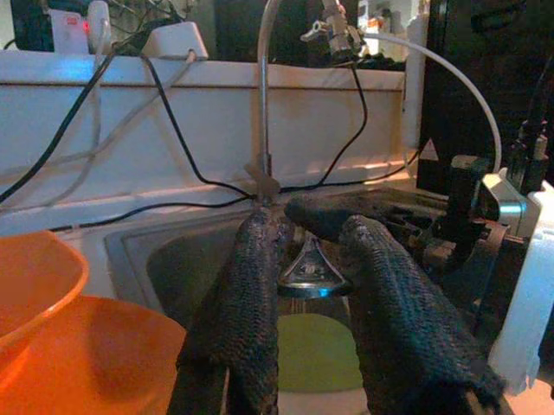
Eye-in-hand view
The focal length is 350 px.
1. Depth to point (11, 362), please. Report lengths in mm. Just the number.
218
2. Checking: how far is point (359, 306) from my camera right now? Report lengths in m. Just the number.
0.078
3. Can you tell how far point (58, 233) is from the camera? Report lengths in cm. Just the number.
48.4
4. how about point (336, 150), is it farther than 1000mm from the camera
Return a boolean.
false
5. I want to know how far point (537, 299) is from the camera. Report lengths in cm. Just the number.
10.2
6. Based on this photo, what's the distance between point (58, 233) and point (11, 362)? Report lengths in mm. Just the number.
308
